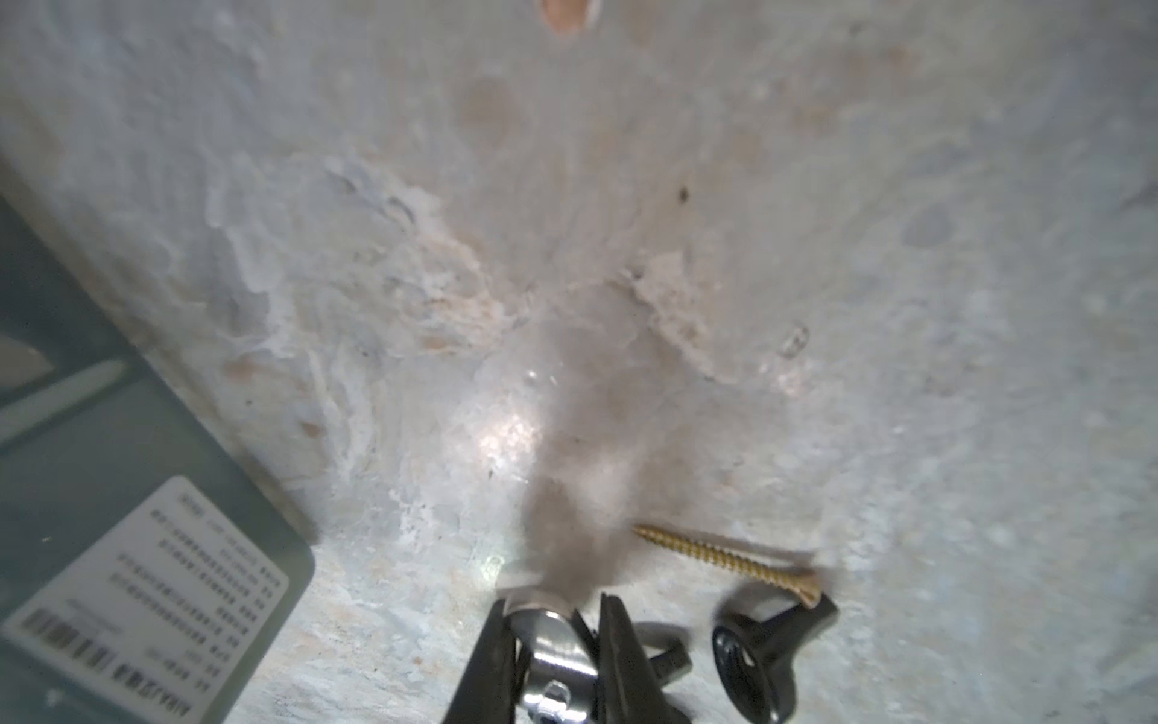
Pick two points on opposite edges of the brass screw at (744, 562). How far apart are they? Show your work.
Actual span ≈ 3.3 cm
Edge pixels: (671, 532), (821, 594)
Apparent span = √((821 - 671)² + (594 - 532)²) = 162 px
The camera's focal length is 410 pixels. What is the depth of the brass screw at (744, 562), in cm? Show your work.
Distance from the camera = focal length × actual span / apparent span = 410 × 3.3 / 162 = 8.4 cm
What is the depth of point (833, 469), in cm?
7.4
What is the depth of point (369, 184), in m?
0.06
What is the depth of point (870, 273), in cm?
5.7
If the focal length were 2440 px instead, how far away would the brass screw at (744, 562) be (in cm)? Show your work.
Distance from the camera = focal length × actual span / apparent span = 2440 × 3.3 / 162 = 49.7 cm
